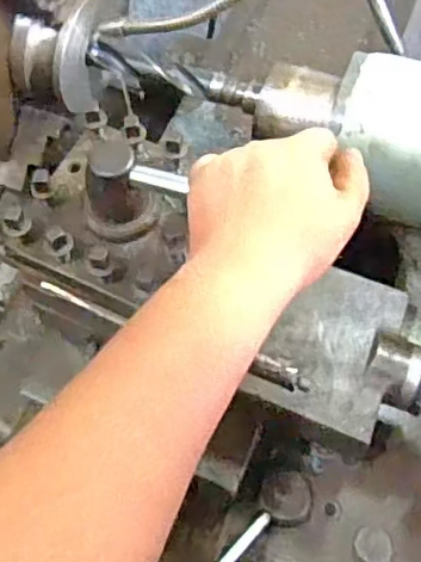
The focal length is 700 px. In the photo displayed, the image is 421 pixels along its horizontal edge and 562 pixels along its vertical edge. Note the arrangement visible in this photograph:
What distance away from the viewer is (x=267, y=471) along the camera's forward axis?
655 mm

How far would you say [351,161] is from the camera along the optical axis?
1.456 feet

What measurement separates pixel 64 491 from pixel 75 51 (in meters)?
0.435

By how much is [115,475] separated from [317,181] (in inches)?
7.74

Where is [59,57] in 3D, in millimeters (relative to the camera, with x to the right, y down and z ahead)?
(-143, -211, 630)

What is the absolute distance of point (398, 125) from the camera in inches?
22.10

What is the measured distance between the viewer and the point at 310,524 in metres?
0.648

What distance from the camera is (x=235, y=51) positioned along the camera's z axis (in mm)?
844

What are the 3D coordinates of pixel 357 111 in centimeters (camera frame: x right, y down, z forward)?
(11.9, -14.0, 57.0)

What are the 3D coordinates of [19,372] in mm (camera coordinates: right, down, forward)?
(-195, 90, 718)

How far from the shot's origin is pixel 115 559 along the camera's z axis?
1.163ft

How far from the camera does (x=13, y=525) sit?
0.347 meters

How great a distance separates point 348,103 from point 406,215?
10.9cm

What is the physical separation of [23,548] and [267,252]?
0.626 ft

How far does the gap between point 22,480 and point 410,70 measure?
445 millimetres

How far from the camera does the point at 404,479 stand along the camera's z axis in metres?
0.667

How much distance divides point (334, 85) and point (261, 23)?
0.938 feet

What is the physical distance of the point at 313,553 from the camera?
643 millimetres
